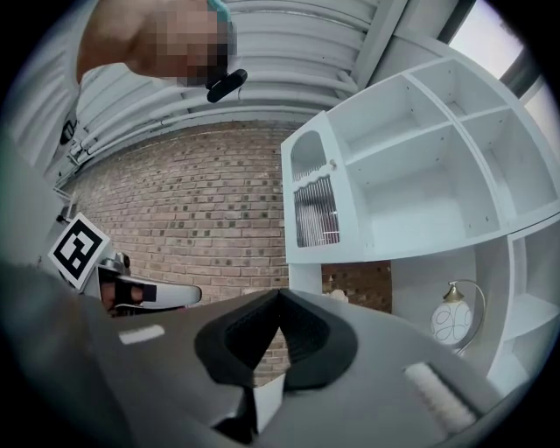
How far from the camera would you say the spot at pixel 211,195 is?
I'd say 84.8 centimetres.

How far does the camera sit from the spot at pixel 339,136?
The camera is 50.1 centimetres from the spot at pixel 339,136.

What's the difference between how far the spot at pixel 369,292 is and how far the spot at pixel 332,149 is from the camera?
31.8 centimetres, approximately.

